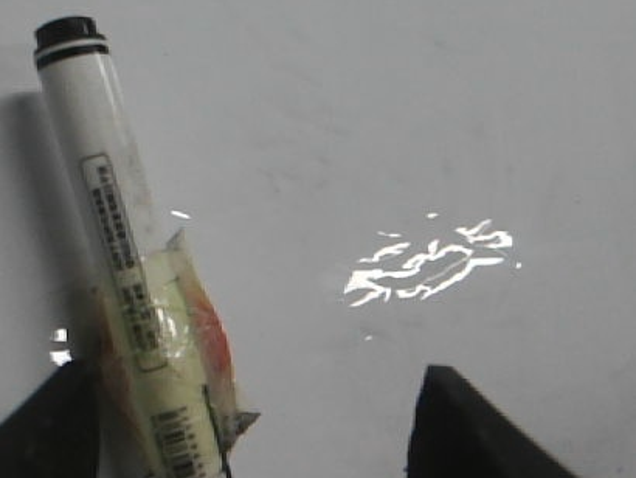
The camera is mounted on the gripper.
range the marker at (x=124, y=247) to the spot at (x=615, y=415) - 7.0 in.
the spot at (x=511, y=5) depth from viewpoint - 9.9 in.
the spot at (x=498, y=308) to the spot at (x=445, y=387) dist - 5.2 in.
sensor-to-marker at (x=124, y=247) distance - 5.8 in.
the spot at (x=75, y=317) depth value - 6.7 in.
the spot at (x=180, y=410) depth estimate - 6.0 in.
